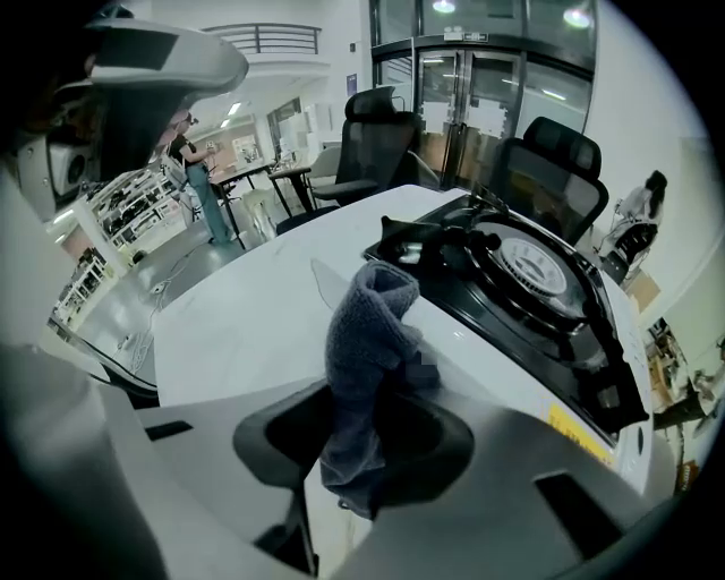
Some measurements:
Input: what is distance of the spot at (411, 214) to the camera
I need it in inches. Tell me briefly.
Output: The depth of the spot at (411, 214) is 13.1 in.
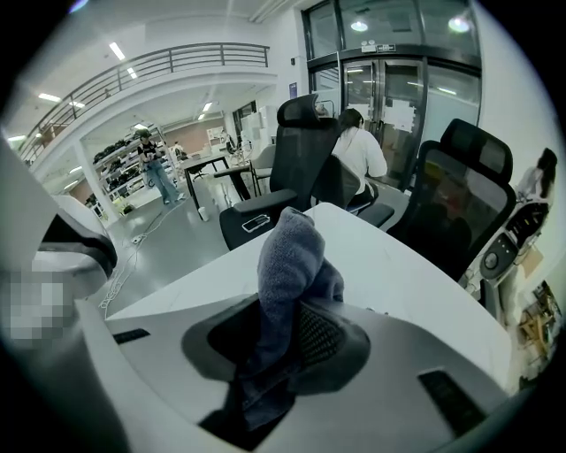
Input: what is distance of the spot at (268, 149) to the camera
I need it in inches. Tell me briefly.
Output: The depth of the spot at (268, 149) is 51.1 in.
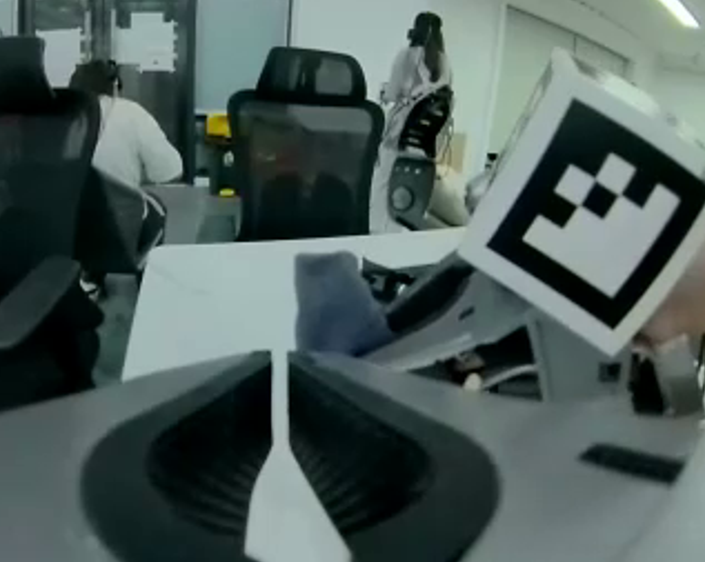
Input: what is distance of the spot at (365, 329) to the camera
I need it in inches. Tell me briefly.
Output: The depth of the spot at (365, 329) is 7.9 in.
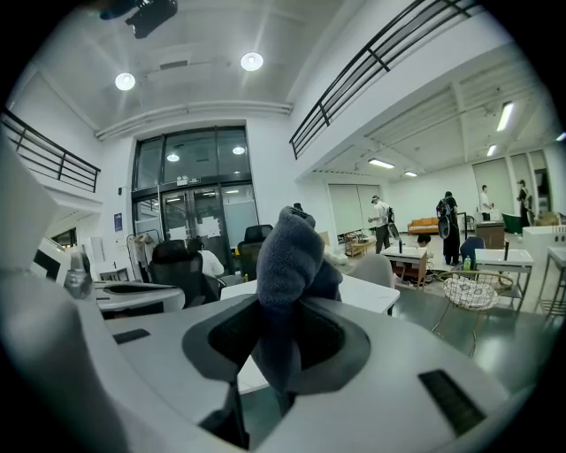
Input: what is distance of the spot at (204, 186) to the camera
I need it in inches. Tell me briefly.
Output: The depth of the spot at (204, 186) is 126.3 in.
